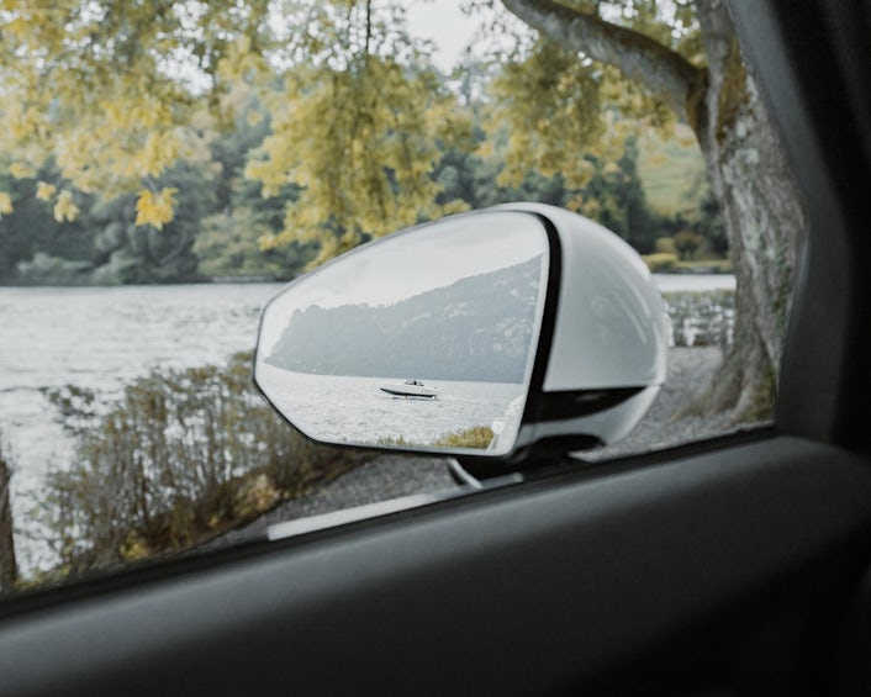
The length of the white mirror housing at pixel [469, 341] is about 25.0 cm.
